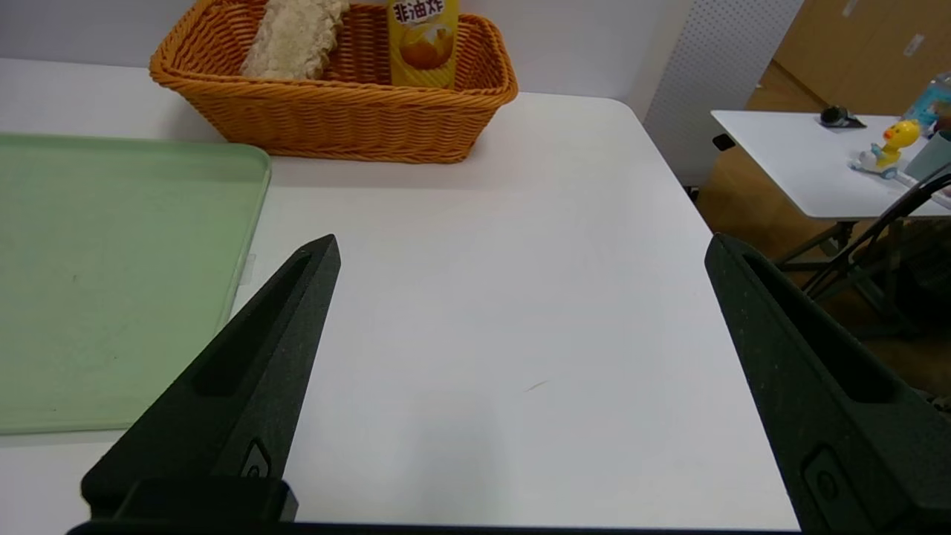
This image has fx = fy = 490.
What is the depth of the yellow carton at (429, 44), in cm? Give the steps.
Real size: about 5.9 cm
Opposite edges: (389, 44), (455, 44)
Size in pixels = 455 - 389 = 66 px
Distance from the camera = focal length * real size / size in pixels = 490 * 5.9 / 66 = 43.8 cm
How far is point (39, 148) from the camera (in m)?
0.407
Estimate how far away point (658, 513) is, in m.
0.264
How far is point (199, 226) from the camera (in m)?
0.372
